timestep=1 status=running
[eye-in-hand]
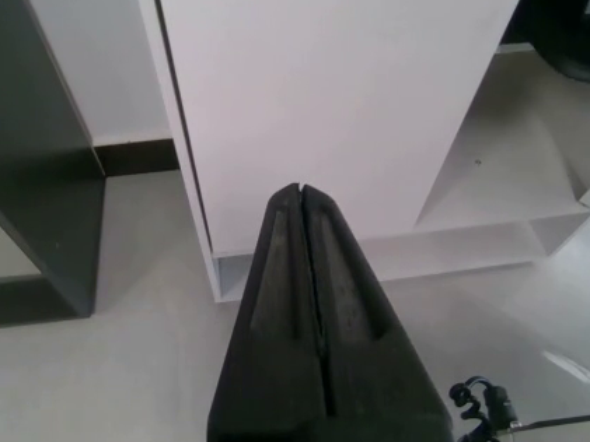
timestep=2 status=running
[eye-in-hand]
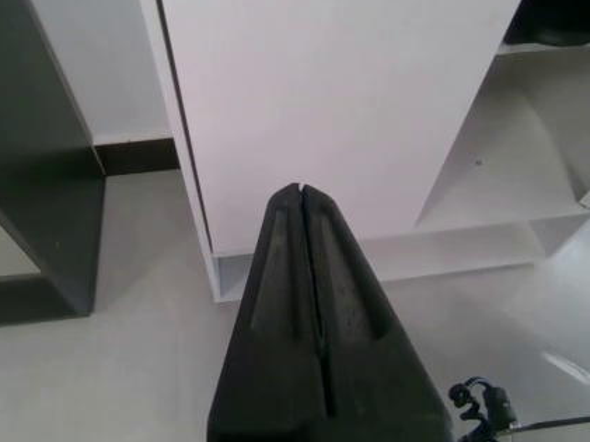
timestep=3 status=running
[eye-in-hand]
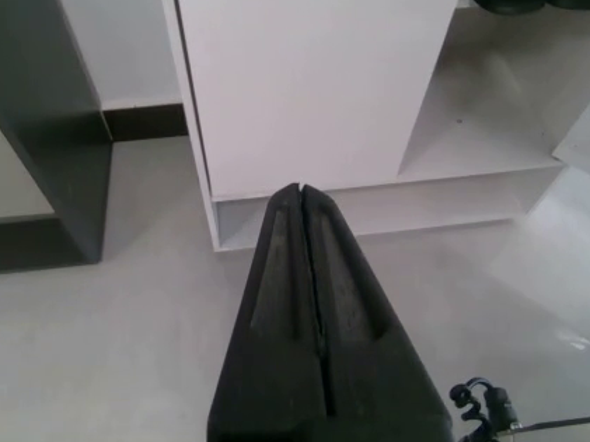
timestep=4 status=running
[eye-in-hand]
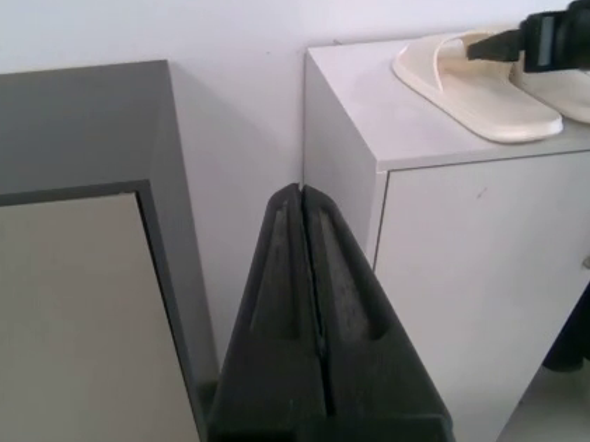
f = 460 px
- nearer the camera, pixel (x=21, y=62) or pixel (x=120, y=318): Pixel (x=120, y=318)
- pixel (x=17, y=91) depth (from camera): 40.3 cm
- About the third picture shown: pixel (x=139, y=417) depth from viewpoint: 46.6 cm
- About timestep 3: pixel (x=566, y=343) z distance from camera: 55.1 cm
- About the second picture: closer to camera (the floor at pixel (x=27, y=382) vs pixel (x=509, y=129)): The floor at pixel (x=27, y=382)
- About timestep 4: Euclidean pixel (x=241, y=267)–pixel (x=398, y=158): 38.9 cm
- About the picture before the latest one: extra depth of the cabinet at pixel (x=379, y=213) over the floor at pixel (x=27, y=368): 12.3 cm
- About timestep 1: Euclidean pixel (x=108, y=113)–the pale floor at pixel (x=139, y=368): 31.1 cm
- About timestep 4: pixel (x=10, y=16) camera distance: 41.3 cm
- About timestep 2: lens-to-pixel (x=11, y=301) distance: 48.2 cm
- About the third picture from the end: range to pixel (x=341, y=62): 27.8 cm
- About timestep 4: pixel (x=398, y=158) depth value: 30.6 cm
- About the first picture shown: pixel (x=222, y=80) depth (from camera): 27.2 cm
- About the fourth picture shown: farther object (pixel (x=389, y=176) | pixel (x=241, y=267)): Pixel (x=241, y=267)
